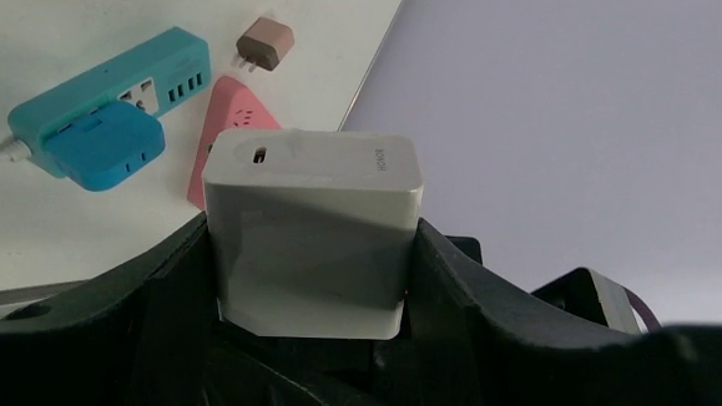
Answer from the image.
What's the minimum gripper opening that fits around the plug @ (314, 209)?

Best guess: 2.0 in.

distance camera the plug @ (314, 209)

4.7 in or so.

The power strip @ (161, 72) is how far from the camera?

Roughly 15.2 in from the viewpoint.

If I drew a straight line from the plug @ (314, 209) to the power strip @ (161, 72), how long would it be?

Estimated: 12.2 in.

